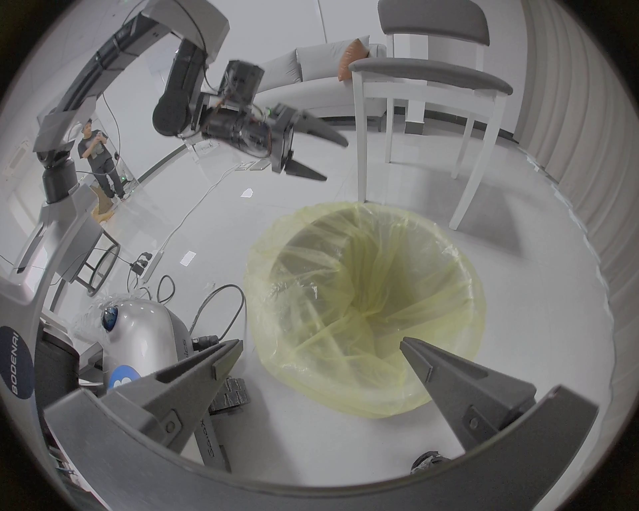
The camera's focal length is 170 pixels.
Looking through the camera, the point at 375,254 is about 25cm away.
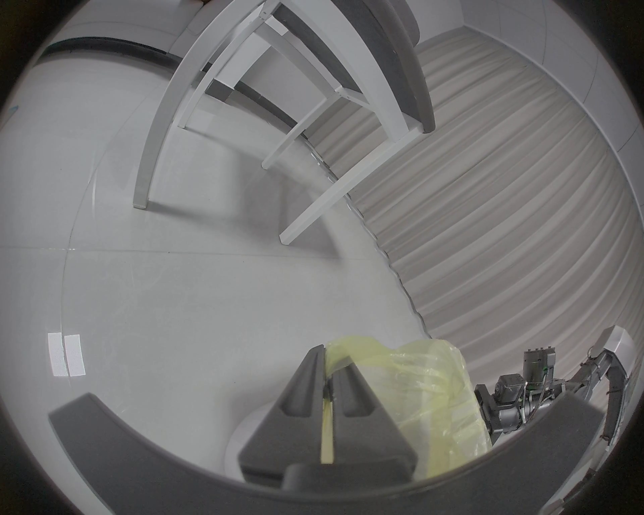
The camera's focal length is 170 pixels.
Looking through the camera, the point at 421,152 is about 115cm away.
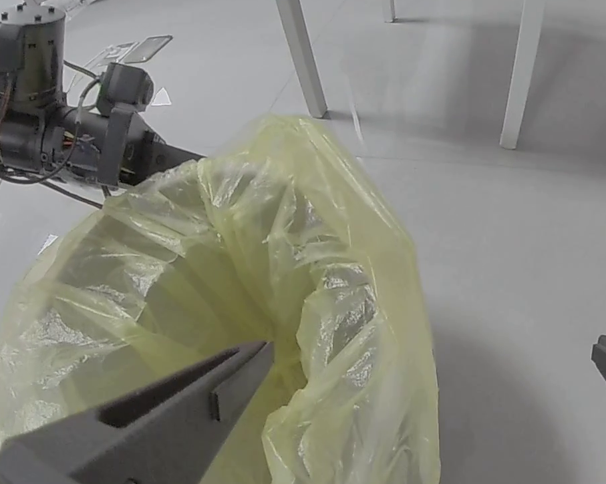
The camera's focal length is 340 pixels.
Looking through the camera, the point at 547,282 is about 33cm away.
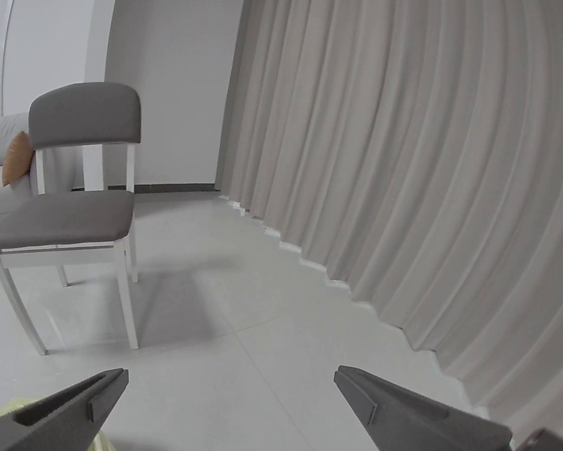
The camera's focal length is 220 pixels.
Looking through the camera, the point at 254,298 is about 99cm away.
